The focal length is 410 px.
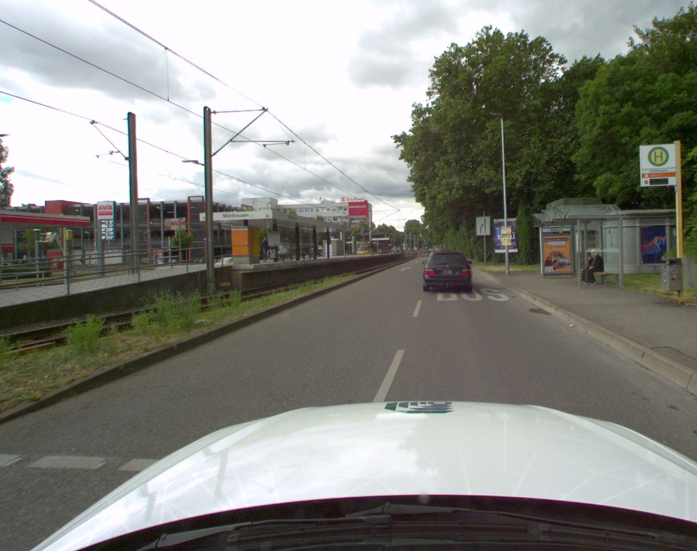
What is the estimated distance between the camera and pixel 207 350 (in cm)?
688

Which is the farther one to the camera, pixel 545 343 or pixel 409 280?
pixel 409 280

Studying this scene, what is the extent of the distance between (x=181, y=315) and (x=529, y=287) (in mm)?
10364

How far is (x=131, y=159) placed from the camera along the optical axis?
717 inches

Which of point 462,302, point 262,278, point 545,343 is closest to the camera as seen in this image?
point 545,343

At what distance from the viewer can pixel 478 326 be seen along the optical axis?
786 centimetres

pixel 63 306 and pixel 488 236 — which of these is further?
pixel 488 236

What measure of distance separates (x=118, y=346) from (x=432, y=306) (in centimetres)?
689

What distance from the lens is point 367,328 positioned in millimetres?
8116

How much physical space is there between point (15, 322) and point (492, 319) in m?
10.9

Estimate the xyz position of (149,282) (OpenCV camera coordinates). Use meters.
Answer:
(-6.39, 0.16, 14.88)

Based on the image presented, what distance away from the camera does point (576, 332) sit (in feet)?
22.8

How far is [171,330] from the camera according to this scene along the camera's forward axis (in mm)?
7916

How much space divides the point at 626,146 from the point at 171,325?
2478 centimetres

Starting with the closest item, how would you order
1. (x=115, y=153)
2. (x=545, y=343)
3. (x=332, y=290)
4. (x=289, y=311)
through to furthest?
1. (x=545, y=343)
2. (x=289, y=311)
3. (x=332, y=290)
4. (x=115, y=153)

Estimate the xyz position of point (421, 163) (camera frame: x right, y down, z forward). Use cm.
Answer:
(660, -981, 3516)

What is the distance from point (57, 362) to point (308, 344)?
10.4 feet

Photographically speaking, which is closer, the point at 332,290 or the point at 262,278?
the point at 332,290

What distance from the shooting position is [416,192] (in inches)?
1553

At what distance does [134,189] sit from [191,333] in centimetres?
1299

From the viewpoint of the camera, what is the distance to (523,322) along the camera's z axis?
26.9ft

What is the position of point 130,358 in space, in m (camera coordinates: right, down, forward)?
(-2.81, 1.06, 6.07)

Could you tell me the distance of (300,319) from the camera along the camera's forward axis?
9498 mm
